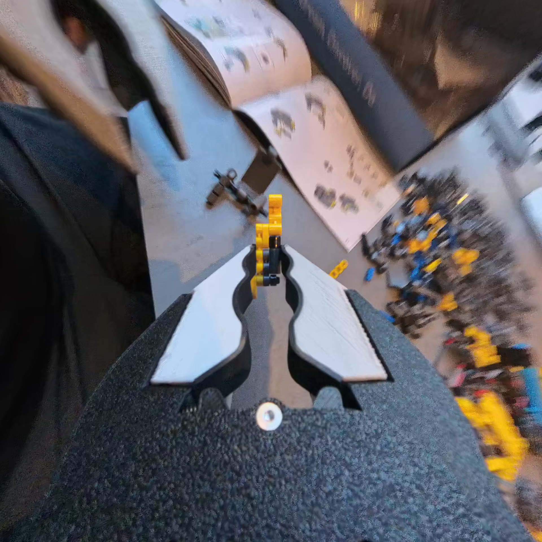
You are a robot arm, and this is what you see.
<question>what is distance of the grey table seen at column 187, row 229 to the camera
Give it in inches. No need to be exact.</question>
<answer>7 in</answer>
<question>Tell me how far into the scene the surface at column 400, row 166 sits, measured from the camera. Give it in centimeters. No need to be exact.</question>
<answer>28 cm</answer>
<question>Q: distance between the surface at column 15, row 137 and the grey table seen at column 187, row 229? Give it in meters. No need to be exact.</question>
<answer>0.24 m</answer>
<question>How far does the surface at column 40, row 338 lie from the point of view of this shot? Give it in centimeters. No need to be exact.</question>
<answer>17 cm</answer>
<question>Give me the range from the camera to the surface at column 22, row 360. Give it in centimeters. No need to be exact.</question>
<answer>16 cm</answer>
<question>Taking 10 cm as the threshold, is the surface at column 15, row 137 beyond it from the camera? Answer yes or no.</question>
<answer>yes</answer>
